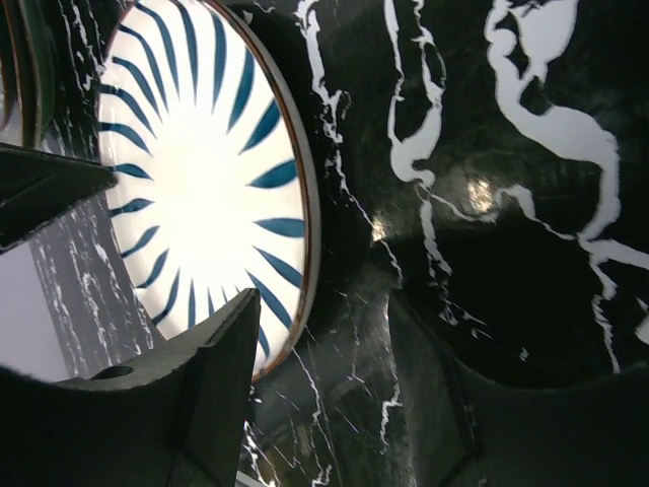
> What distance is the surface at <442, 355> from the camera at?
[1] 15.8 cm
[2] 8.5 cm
2
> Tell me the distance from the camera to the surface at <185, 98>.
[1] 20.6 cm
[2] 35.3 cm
1
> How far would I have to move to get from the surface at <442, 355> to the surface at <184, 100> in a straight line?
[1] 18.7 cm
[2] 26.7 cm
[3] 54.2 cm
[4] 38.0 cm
1
